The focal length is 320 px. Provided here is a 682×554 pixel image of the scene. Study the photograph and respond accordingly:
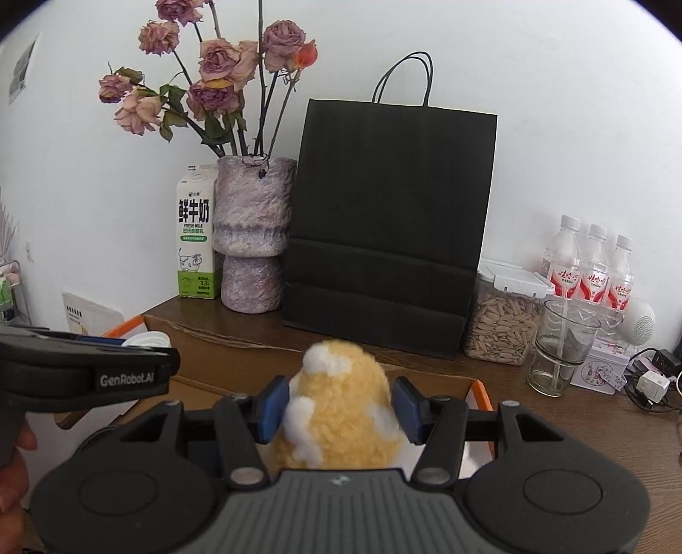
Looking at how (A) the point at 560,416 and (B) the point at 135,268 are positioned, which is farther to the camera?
(B) the point at 135,268

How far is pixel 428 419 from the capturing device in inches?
3.61

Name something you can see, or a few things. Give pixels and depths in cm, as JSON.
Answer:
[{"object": "plush", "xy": [341, 409], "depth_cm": 11.1}]

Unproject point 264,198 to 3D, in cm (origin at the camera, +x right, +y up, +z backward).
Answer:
(-10.9, 15.3, -41.7)

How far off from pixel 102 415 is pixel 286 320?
0.971ft

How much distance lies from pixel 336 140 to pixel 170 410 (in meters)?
0.389

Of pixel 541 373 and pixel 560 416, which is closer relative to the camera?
pixel 560 416

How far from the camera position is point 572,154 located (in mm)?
366

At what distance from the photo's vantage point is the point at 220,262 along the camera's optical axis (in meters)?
0.518

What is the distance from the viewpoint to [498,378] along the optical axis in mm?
374

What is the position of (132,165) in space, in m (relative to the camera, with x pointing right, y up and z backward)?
(-0.501, 0.343, -0.583)

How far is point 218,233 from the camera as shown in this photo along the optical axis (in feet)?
1.449

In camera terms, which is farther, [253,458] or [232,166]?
[232,166]

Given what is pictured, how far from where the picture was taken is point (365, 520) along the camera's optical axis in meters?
0.044

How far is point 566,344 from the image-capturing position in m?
0.313

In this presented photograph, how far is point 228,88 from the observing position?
29.5 centimetres

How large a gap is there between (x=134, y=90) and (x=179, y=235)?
0.859ft

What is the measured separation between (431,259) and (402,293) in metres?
0.059
